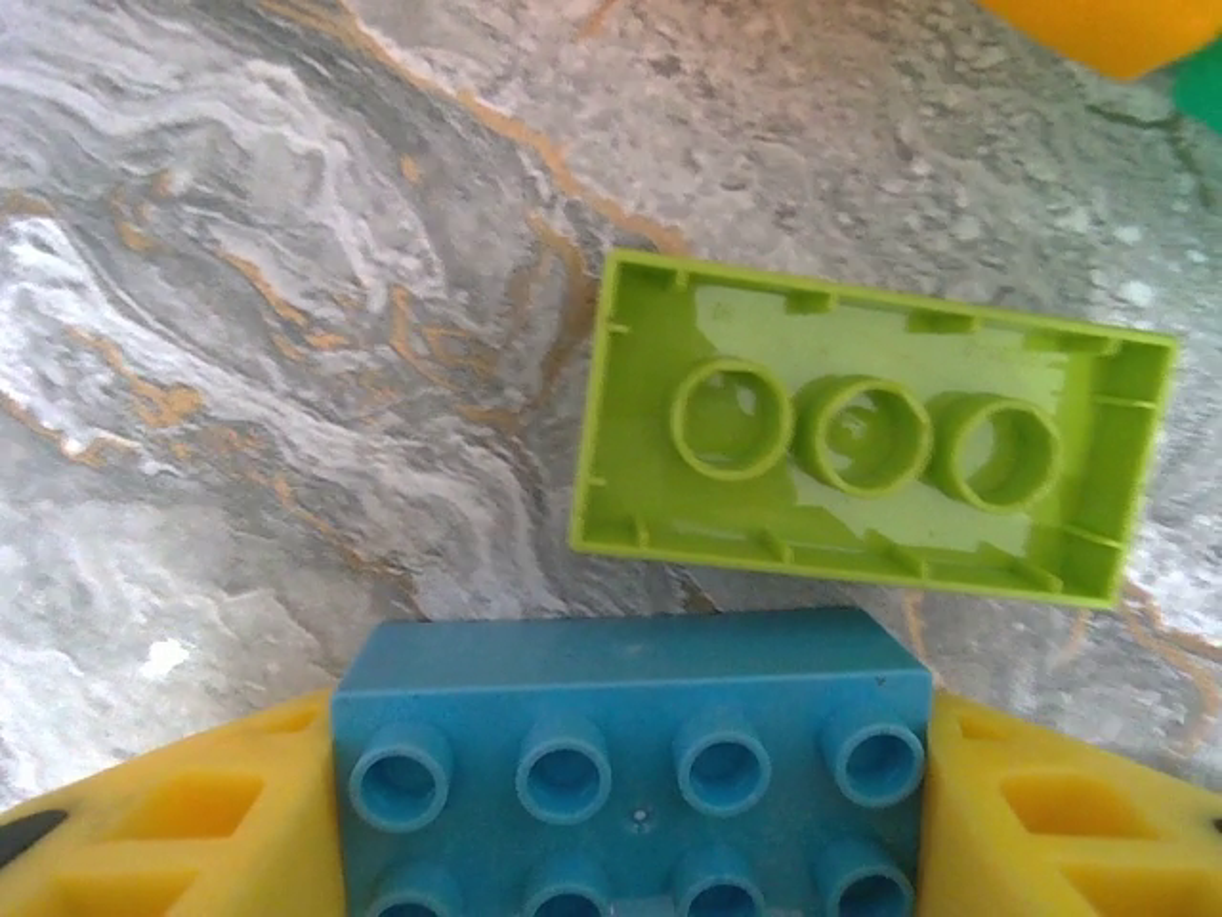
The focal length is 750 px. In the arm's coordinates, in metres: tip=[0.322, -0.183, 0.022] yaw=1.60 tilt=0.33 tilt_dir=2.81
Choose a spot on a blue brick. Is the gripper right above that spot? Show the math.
Blue brick: pixel (631, 698)
Where the gripper would land: (630, 741)
Error right in the picture ≈ -0.002 m
Error up in the picture ≈ 0.012 m
Picture right, in the arm's axes = (cos(yaw), sin(yaw)) = (cos(1.60), sin(1.60)) = (-0.029, 1.000)
Picture up, in the arm's axes = (-sin(yaw), cos(yaw)) = (-1.000, -0.029)
Move = error right × picture right + error up × picture up = -0.002 × (-0.029, 1.000) + 0.012 × (-1.000, -0.029) = (-0.012, -0.002) m
Goal = tip + move = (0.322, -0.183) + (-0.012, -0.002) = (0.310, -0.185) m
Distance to move = √((-0.012)² + (-0.002)²) = 0.012 m
Lined up (within 0.02 m)? 0.012 < 0.02, so yes
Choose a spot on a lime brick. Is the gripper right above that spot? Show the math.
Lime brick: pixel (869, 449)
Where the gripper would land: (630, 741)
Error right in the picture ≈ 0.029 m
Error up in the picture ≈ 0.036 m
Picture right, in the arm's axes = (cos(yaw), sin(yaw)) = (cos(1.60), sin(1.60)) = (-0.029, 1.000)
Picture up, in the arm's axes = (-sin(yaw), cos(yaw)) = (-1.000, -0.029)
Move = error right × picture right + error up × picture up = 0.029 × (-0.029, 1.000) + 0.036 × (-1.000, -0.029) = (-0.037, 0.028) m
Goal = tip + move = (0.322, -0.183) + (-0.037, 0.028) = (0.285, -0.155) m
Distance to move = √((-0.037)² + 0.028²) = 0.046 m
Lined up (within 0.02 m)? 0.046 ≥ 0.02, so no
